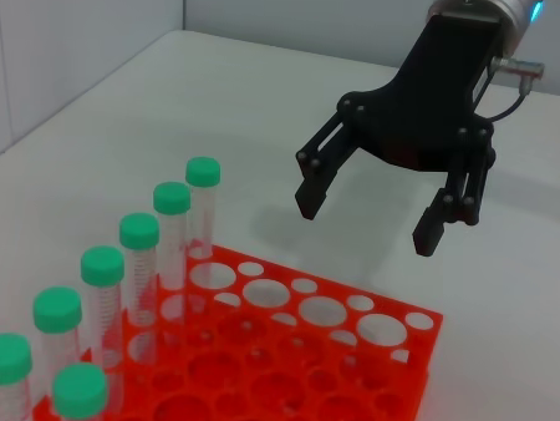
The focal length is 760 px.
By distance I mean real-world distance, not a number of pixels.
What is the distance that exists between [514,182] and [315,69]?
11.97 inches

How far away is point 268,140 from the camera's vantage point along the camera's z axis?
74.9 cm

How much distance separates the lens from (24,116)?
2.263ft

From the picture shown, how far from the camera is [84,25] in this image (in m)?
0.76

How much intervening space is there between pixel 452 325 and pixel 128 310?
0.23m

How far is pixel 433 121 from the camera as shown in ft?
1.48

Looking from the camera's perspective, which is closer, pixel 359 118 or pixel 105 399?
pixel 105 399

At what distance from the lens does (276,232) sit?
606 millimetres

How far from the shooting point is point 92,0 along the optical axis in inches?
30.17

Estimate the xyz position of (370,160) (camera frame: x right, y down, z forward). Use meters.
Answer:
(0.086, -0.048, 0.728)

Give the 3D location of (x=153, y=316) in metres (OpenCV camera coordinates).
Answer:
(-0.071, 0.060, 0.423)

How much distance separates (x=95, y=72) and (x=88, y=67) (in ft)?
0.05

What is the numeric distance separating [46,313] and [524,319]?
1.165 ft

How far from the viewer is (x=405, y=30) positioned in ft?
3.10

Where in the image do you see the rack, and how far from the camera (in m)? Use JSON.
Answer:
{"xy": [276, 394], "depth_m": 0.408}

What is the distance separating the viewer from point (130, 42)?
34.28 inches

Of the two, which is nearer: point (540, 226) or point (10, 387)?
point (10, 387)

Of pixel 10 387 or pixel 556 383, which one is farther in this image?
pixel 556 383
